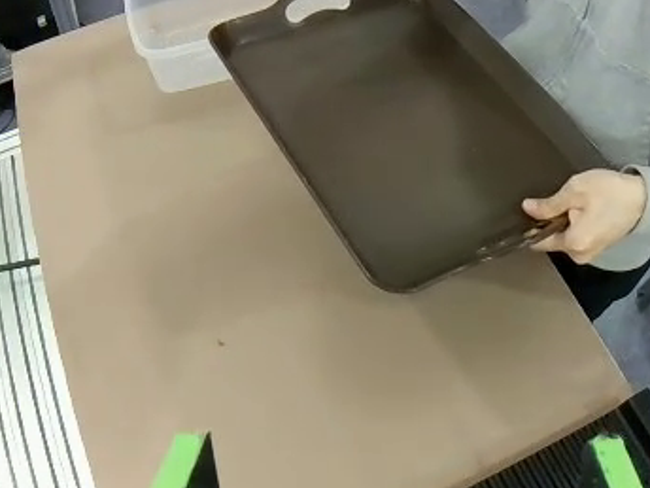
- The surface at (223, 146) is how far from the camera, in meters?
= 0.908
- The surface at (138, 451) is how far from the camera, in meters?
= 0.692
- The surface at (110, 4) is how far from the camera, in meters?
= 2.380
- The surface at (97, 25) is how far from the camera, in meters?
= 1.053
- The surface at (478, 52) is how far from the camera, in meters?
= 0.739
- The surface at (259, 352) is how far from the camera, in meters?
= 0.750
